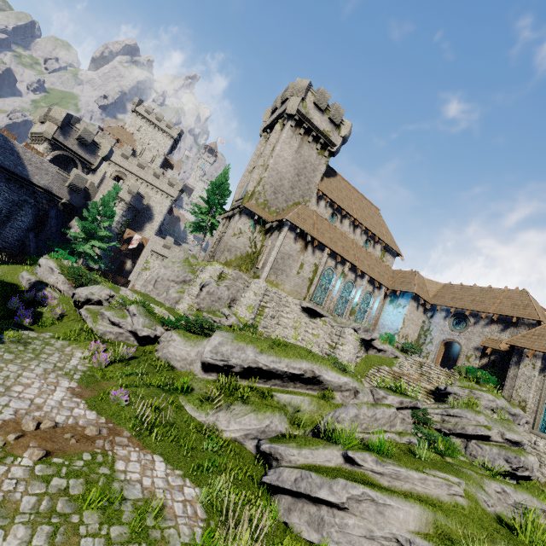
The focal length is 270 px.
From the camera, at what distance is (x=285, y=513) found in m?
6.97

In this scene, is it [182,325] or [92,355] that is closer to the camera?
[92,355]

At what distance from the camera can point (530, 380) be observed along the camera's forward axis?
1819 centimetres

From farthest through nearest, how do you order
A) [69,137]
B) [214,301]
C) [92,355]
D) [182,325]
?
[69,137] → [214,301] → [182,325] → [92,355]

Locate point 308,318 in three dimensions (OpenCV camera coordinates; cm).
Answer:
(308, 397, 2375)

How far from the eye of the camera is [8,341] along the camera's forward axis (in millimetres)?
9969

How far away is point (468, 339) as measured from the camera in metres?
24.9

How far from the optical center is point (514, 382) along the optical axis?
1894cm

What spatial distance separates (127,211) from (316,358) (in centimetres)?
4878

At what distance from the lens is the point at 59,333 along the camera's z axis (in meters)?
12.5

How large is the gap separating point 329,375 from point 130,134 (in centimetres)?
7039

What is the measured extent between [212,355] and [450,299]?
26.3 m

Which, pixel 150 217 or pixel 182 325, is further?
pixel 150 217

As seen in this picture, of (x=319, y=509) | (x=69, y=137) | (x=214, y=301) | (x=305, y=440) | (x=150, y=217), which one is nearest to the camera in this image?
(x=319, y=509)

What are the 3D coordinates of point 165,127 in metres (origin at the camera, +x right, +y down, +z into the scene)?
(-25.52, -34.67, 65.06)

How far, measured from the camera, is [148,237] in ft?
177

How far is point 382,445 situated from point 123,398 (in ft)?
26.2

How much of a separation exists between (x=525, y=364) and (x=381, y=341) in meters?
9.32

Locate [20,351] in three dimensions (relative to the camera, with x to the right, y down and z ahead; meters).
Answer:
(-8.91, 2.79, 9.65)

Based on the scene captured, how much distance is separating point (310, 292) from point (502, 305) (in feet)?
55.7

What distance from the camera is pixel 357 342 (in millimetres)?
21266

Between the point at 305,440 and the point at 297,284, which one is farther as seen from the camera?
the point at 297,284

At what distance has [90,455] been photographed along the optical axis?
20.9ft
